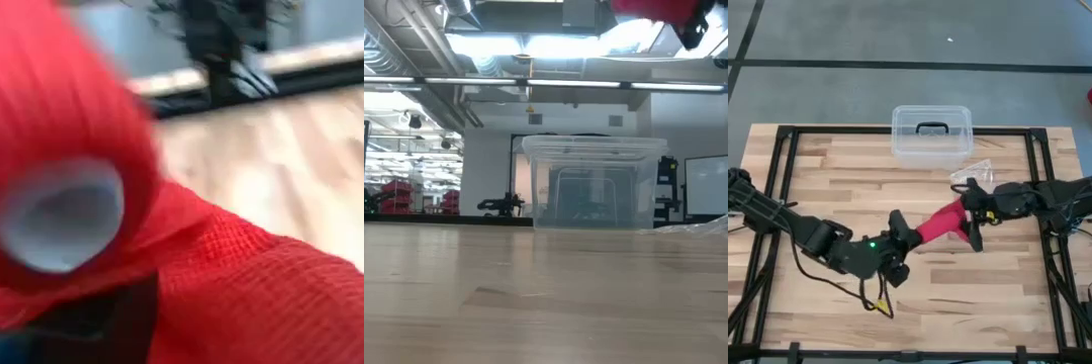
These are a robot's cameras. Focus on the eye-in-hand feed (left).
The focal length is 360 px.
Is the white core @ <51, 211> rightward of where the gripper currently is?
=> no
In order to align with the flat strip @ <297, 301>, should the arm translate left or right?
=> right
